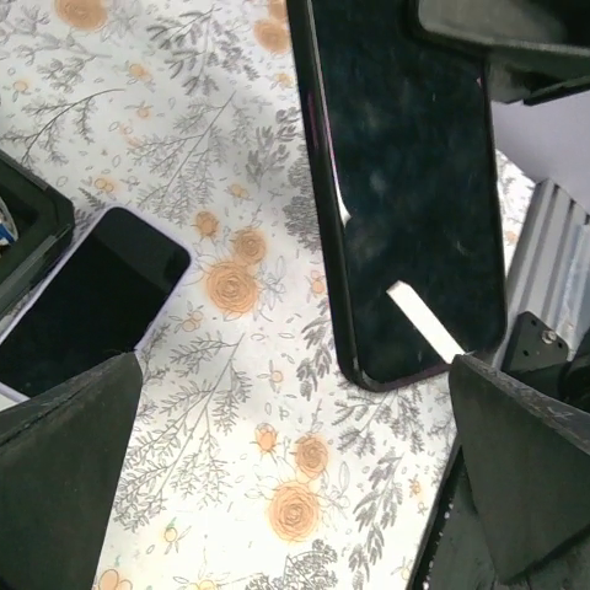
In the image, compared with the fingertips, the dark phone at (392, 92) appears higher.
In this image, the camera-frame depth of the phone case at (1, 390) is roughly 315 mm.
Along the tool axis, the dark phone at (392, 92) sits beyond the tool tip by 81 mm.
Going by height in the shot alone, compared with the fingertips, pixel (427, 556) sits lower.
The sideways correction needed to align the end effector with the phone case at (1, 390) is 176 mm left.
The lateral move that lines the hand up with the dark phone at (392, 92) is 33 mm right.
